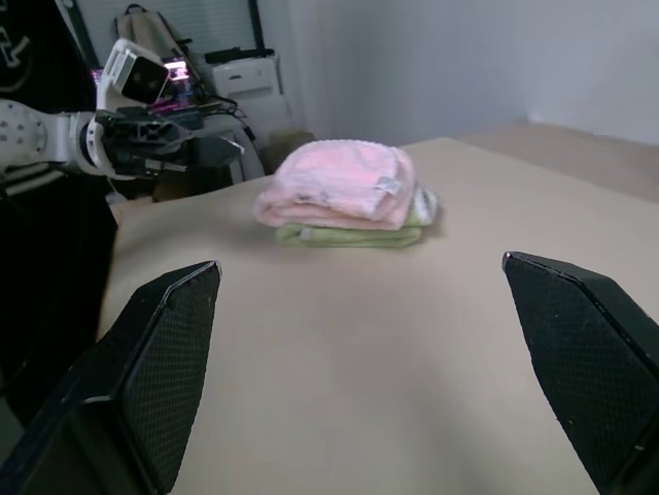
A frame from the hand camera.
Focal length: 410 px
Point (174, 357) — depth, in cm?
7.0 centimeters.
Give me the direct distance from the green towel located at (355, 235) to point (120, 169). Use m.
0.248 meters.
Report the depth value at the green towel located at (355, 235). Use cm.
45.4 centimeters.
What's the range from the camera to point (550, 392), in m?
0.081 meters.
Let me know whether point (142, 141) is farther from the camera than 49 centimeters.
No.
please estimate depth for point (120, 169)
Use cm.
39.2 centimeters.
